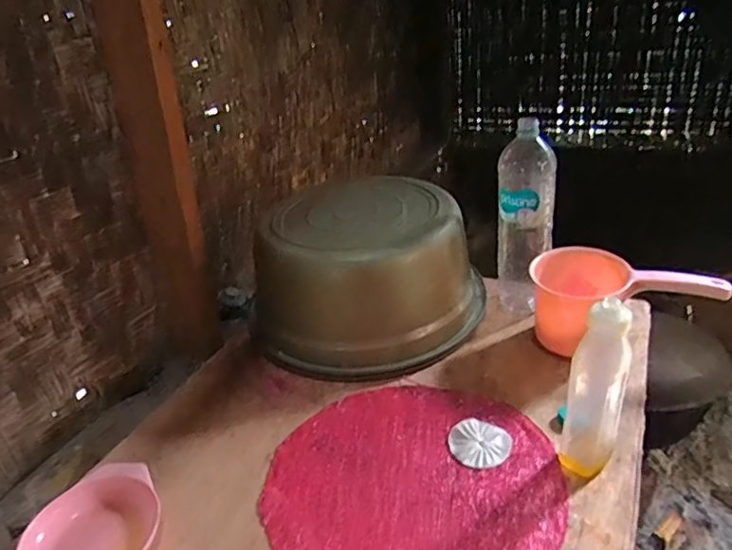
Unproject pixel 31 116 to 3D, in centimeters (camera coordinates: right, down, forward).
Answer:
(-45.5, -21.6, 77.9)

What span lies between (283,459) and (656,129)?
1679 millimetres

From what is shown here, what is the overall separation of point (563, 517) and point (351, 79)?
1.201 m

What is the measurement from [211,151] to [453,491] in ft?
2.479

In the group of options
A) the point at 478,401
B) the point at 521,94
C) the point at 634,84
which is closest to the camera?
the point at 478,401

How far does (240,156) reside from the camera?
1177mm

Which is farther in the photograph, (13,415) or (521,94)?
(521,94)

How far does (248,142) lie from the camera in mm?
1195

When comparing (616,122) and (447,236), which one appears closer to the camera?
(447,236)

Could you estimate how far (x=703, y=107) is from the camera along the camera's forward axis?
1.792 m

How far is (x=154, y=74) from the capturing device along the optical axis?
81.8 centimetres

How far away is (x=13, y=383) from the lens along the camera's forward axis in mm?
833

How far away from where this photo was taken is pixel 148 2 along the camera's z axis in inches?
30.55

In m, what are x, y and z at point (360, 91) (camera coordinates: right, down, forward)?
(-0.014, -0.505, 1.574)

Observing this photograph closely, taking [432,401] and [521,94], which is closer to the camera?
[432,401]

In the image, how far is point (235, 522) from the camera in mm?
676

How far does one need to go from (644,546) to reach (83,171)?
167.0cm

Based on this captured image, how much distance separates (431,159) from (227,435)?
1.430m

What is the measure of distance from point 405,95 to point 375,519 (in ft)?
4.883

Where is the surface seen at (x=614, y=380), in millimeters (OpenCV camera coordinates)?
(262, 111, 602)

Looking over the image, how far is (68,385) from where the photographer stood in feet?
3.008

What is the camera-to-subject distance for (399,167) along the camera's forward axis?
1889 millimetres

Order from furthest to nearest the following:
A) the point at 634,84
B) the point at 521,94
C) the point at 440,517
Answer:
1. the point at 521,94
2. the point at 634,84
3. the point at 440,517
